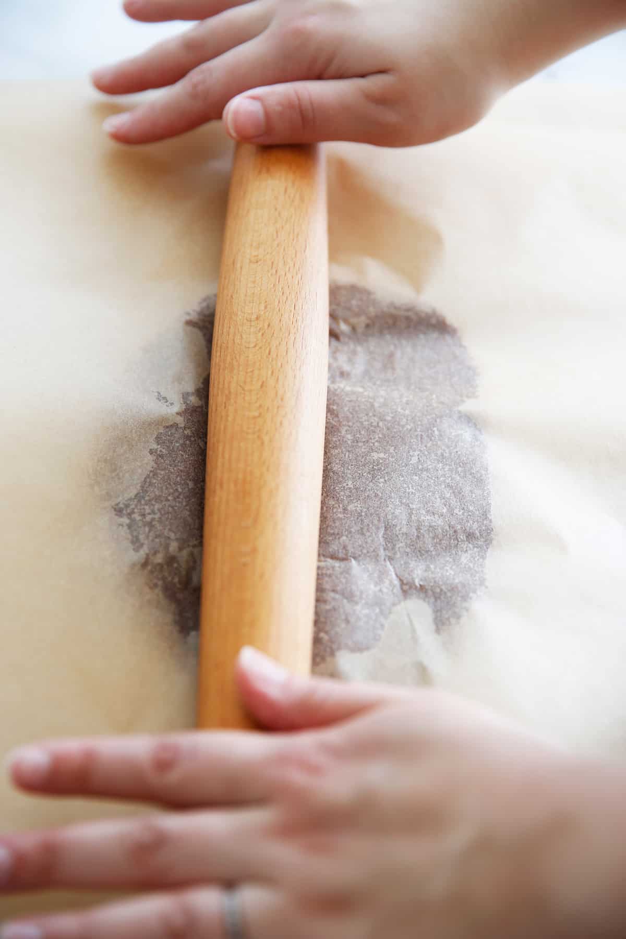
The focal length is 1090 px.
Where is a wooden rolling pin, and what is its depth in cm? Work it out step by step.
Location: (264, 425)
Edge pixels: (245, 726), (283, 148)
Span in pixels = sqrt((283 - 245)^2 + (726 - 148)^2) = 579 px
Physical span: about 23.0 cm
Distance from the camera = focal length * physical span / span in pixels = 1090 * 23.0 / 579 = 43.3 cm
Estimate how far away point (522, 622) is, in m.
0.432
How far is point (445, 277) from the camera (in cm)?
54.5
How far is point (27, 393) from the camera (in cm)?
46.9
